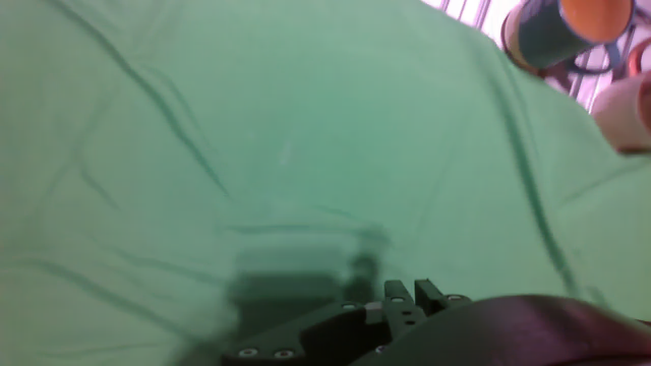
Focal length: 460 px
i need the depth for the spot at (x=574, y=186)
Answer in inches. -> Estimated at 20.4 in.
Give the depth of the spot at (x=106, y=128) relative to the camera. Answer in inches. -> I'd estimate 18.1 in.
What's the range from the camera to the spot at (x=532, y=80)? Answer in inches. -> Depth: 20.3 in.
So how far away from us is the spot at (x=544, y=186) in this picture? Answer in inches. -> I'd estimate 20.2 in.
